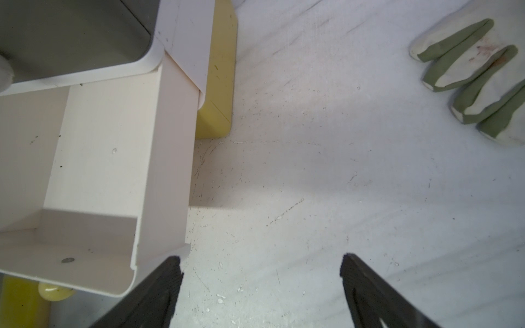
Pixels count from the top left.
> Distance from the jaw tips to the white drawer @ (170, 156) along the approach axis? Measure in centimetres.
6.8 centimetres.
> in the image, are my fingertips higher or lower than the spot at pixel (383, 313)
Higher.
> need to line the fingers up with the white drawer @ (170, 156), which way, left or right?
Left.
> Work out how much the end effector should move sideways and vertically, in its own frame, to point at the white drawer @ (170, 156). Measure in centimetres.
Left 7.2 centimetres, up 2.5 centimetres.
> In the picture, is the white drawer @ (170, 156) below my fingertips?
No.
